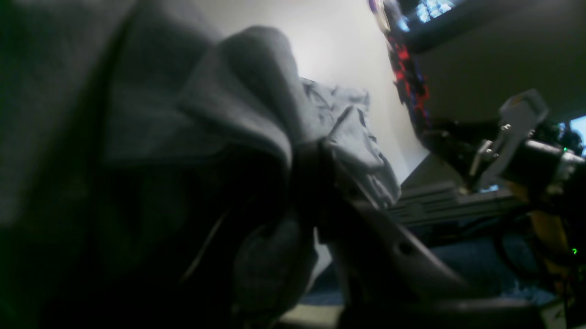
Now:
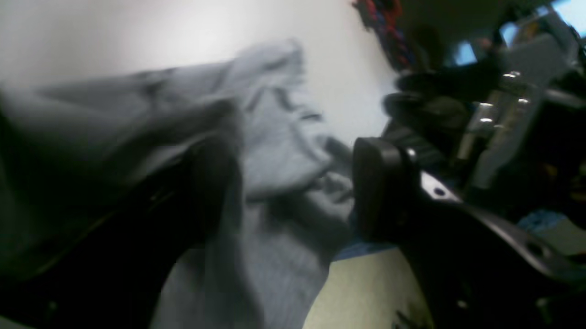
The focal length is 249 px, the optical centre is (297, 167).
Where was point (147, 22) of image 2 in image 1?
[308, 55]
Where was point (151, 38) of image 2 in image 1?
[309, 63]
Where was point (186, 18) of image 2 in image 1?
[321, 59]
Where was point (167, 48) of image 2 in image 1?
[314, 70]
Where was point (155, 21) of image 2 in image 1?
[311, 56]
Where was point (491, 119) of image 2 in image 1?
[492, 150]
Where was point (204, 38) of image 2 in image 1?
[327, 71]
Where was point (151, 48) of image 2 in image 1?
[308, 67]
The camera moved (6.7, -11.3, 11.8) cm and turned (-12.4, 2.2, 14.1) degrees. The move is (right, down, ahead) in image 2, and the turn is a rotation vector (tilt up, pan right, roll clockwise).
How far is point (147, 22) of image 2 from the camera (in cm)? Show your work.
Match in image 1: (308, 55)
Lens distortion: small
Without the rotation = (308, 55) rotated by (12.4, -2.2, -14.1) degrees = (261, -16)
Shift in x = 261 − 147 = 114 px
Pixels from centre = 261 − 297 = -36 px
Depth = (focal length × move right − pixels from centre × move ahead) / shift = (249 × 6.7 − (-36) × 11.8) / 114 = (1668.3 − (-424.8)) / 114 = 2093.1 / 114 = 18.4 cm
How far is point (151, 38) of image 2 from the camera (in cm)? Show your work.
Match in image 1: (309, 63)
Lens distortion: small
Without the rotation = (309, 63) rotated by (12.4, -2.2, -14.1) degrees = (264, -6)
Shift in x = 264 − 151 = 113 px
Pixels from centre = 264 − 297 = -33 px
Depth = (focal length × move right − pixels from centre × move ahead) / shift = (249 × 6.7 − (-33) × 11.8) / 113 = (1668.3 − (-389.4)) / 113 = 2057.7 / 113 = 18.2 cm
